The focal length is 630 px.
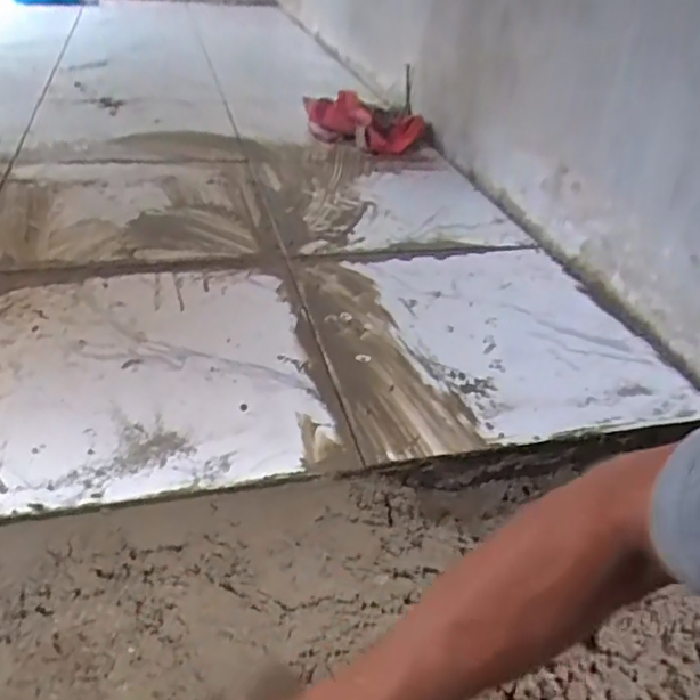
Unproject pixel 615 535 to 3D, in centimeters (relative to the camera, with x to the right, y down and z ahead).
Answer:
(14.3, 10.0, 34.2)

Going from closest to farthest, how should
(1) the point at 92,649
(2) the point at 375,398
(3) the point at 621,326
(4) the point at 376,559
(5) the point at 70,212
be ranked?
(1) the point at 92,649 → (4) the point at 376,559 → (2) the point at 375,398 → (3) the point at 621,326 → (5) the point at 70,212

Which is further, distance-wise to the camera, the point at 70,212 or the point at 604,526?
the point at 70,212

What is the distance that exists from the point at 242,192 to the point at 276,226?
16.1 centimetres

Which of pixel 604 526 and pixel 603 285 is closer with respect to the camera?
pixel 604 526

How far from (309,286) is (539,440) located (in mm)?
436

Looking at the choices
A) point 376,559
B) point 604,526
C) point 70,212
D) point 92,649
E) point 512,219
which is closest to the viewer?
point 604,526

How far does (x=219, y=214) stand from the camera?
1208 millimetres

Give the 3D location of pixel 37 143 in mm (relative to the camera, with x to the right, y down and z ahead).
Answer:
(-707, -468, 1433)

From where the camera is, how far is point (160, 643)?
0.537 meters

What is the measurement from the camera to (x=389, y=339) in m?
0.919

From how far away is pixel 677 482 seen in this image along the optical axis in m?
0.314

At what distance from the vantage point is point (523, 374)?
34.75 inches

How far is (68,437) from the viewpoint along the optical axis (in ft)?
2.340

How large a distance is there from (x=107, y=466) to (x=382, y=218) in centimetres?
79.7

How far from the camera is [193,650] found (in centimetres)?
53.4

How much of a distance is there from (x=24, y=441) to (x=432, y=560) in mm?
459

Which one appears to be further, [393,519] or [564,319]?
[564,319]

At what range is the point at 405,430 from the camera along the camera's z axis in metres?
0.764

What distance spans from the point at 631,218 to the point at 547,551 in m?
0.785

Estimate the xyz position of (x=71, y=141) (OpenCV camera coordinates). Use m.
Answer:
(-0.633, -0.472, 1.439)

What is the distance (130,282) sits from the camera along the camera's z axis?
38.05 inches

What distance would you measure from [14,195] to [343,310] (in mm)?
698
